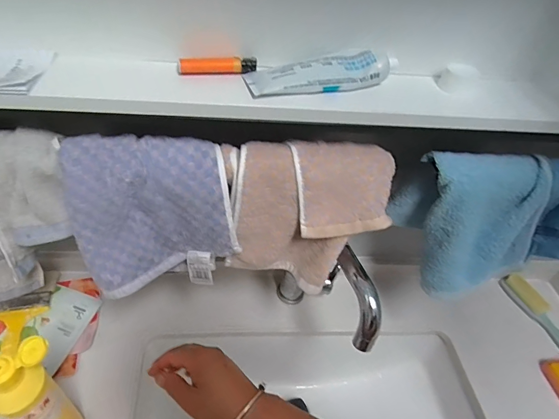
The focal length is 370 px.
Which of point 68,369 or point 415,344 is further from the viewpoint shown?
point 415,344

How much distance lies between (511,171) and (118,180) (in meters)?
0.421

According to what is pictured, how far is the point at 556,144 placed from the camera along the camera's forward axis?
1.424 ft

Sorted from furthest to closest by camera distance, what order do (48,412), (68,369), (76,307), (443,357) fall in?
1. (443,357)
2. (76,307)
3. (68,369)
4. (48,412)

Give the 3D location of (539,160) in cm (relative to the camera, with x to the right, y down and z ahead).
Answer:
(28.6, -5.5, 44.9)

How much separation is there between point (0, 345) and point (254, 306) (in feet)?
1.351

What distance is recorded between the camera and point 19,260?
15.41 inches

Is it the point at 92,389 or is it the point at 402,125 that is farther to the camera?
the point at 92,389

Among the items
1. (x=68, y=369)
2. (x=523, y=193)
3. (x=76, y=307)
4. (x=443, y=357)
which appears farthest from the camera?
(x=443, y=357)

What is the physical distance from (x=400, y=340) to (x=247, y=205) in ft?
1.490

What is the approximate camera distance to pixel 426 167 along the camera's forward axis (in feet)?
1.497

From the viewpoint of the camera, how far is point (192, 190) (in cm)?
37.9

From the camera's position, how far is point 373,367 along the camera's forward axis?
2.375 feet

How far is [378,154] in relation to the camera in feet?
1.346

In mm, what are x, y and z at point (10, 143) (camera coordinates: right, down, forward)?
(-272, -67, 345)

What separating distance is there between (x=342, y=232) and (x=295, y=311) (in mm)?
289

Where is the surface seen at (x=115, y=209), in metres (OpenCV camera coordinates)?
(-0.175, 0.000, 0.374)

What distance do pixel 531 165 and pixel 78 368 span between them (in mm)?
650

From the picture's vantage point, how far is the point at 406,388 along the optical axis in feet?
2.255

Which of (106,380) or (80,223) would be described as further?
(106,380)

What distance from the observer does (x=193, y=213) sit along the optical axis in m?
0.398

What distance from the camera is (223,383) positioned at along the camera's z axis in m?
0.380

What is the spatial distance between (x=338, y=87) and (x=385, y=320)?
0.511 metres
